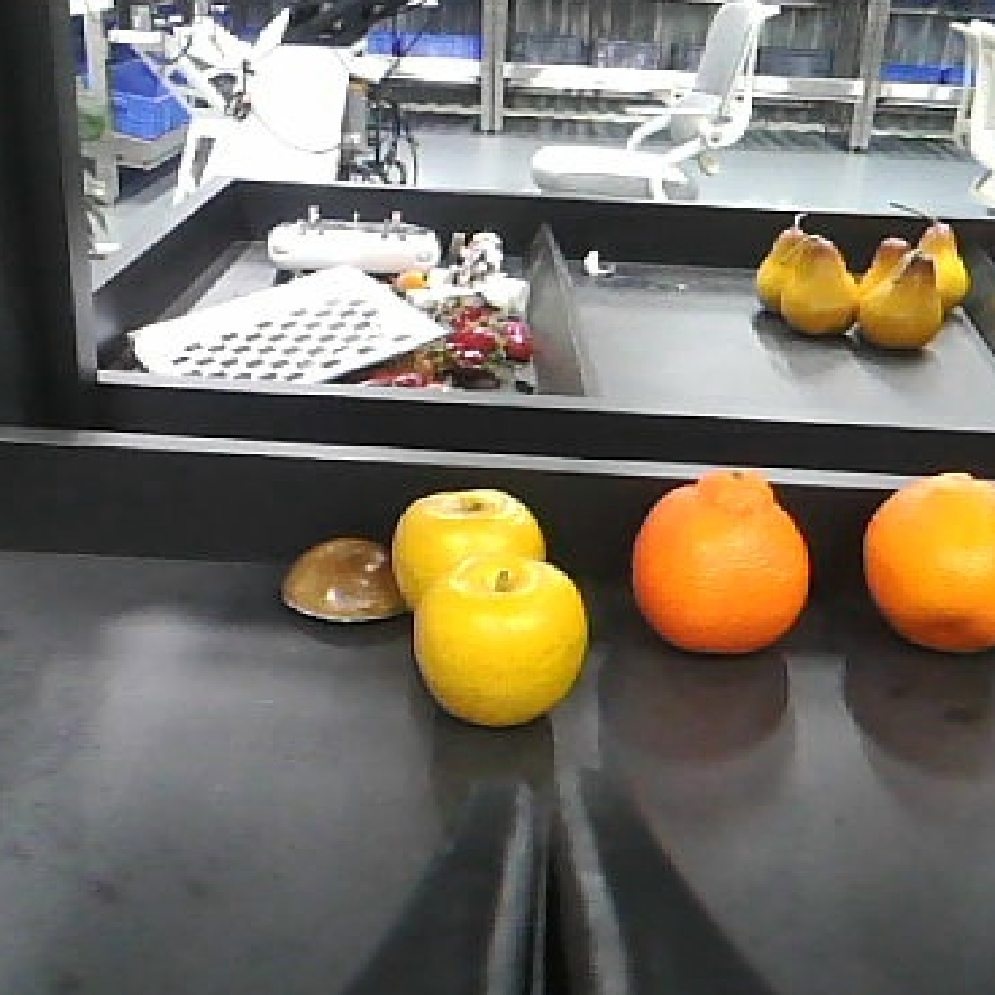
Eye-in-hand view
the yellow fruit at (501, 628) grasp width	82 mm
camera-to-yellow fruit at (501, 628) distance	620 mm
